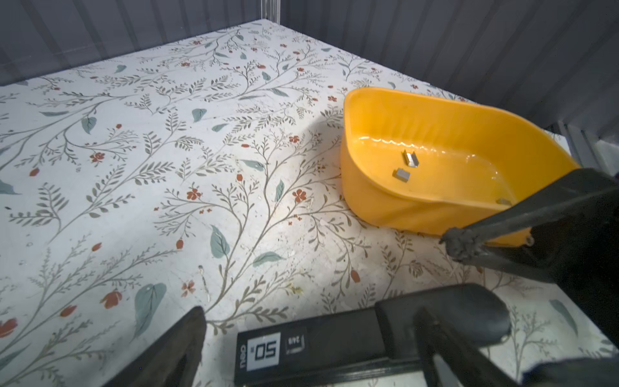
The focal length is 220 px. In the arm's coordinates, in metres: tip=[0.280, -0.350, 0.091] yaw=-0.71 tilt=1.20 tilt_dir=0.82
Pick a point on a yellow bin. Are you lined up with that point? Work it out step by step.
Yellow bin: pixel (385, 207)
Where the gripper would land, going straight down: (300, 339)
Error right in the picture ~ 0.071 m
Error up in the picture ~ 0.090 m
Picture right, in the arm's axes = (cos(yaw), sin(yaw)) = (cos(-0.71), sin(-0.71)) = (0.758, -0.652)
Picture up, in the arm's axes = (-sin(yaw), cos(yaw)) = (0.652, 0.758)
Move = error right * picture right + error up * picture up = 0.071 * (0.758, -0.652) + 0.090 * (0.652, 0.758) = (0.112, 0.022) m
Goal = tip + move = (0.280, -0.350) + (0.112, 0.022) = (0.392, -0.328) m
Length of the move = sqrt(0.112**2 + 0.022**2) = 0.114 m
Lined up (within 0.02 m)? 0.114 >= 0.02, so no
